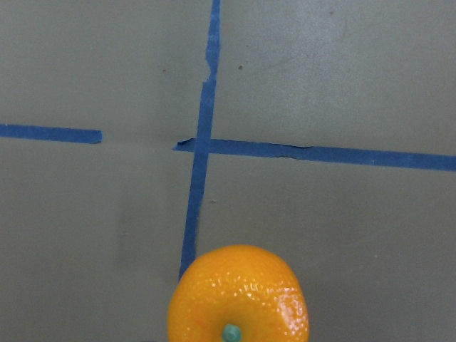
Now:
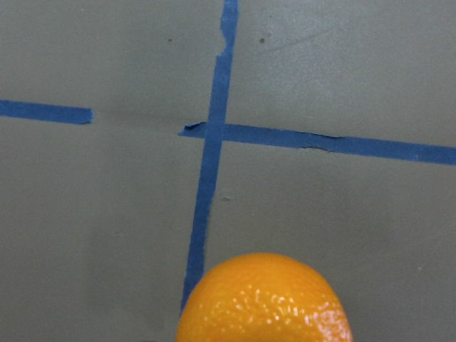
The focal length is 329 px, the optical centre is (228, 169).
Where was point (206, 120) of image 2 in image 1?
[195, 136]
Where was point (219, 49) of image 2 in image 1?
[205, 76]
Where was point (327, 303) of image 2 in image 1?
[282, 282]
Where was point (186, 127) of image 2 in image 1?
[178, 143]
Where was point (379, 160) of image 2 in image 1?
[340, 165]
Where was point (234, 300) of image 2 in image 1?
[210, 280]
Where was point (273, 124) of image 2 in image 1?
[251, 138]
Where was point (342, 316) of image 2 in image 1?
[296, 292]
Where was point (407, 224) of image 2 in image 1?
[365, 219]
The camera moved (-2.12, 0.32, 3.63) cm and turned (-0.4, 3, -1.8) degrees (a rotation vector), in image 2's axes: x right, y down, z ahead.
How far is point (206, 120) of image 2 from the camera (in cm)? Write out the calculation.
Same point in image 1: (195, 136)
Lens distortion: small
Corrected for the turn = (195, 136) rotated by (0.4, -3, 1.8) degrees = (179, 132)
Shift in x = 179 − 206 = -27 px
Pixels from centre = 179 − 228 = -49 px
Depth = (focal length × move right − pixels from centre × move ahead) ÷ shift = (329 × (-2.12) − (-49) × 3.63) ÷ (-27) = (-697.48 − (-177.87)) ÷ (-27) = -519.61 ÷ (-27) = 19.2 cm
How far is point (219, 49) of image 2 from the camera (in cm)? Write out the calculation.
Same point in image 1: (205, 76)
Lens distortion: small
Corrected for the turn = (205, 76) rotated by (0.4, -3, 1.8) degrees = (191, 72)
Shift in x = 191 − 219 = -28 px
Pixels from centre = 191 − 228 = -37 px
Depth = (focal length × move right − pixels from centre × move ahead) ÷ shift = (329 × (-2.12) − (-37) × 3.63) ÷ (-28) = (-697.48 − (-134.31)) ÷ (-28) = -563.17 ÷ (-28) = 20.1 cm
